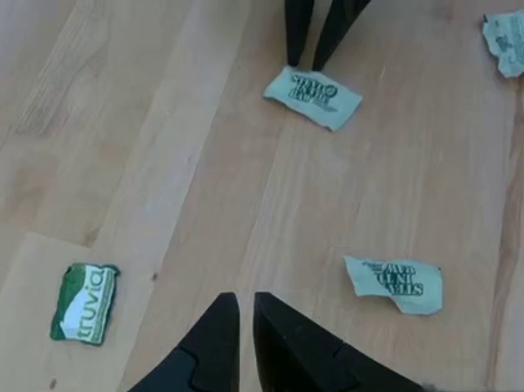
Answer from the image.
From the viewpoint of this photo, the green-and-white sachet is 238 millimetres away.
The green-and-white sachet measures 32 millimetres across.
